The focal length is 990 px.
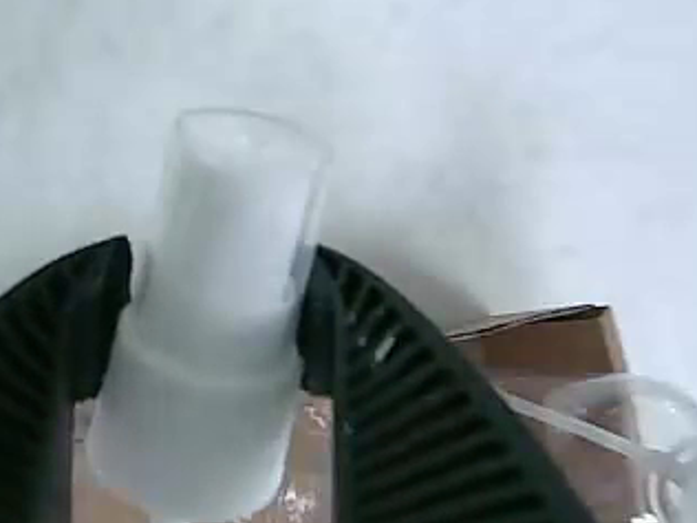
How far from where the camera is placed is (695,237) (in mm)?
322

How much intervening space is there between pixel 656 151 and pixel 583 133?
2.6 centimetres

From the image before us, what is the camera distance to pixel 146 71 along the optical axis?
0.261m

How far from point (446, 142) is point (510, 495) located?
206 millimetres

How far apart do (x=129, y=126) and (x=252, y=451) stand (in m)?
0.141

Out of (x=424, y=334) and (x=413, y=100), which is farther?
(x=413, y=100)

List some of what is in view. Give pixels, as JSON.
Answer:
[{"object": "box", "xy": [545, 347]}]

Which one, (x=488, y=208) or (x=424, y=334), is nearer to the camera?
(x=424, y=334)

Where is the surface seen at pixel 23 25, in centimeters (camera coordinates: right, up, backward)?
(-8.5, 6.1, -24.9)

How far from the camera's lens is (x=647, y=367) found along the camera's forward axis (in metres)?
0.309

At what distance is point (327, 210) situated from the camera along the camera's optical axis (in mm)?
276

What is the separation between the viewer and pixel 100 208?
252 mm

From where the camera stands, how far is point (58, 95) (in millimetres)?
251

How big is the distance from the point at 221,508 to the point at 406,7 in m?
0.191

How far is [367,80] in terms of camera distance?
0.935ft

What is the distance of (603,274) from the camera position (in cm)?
30.8

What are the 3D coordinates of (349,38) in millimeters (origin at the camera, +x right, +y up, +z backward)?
(1, 64, -284)
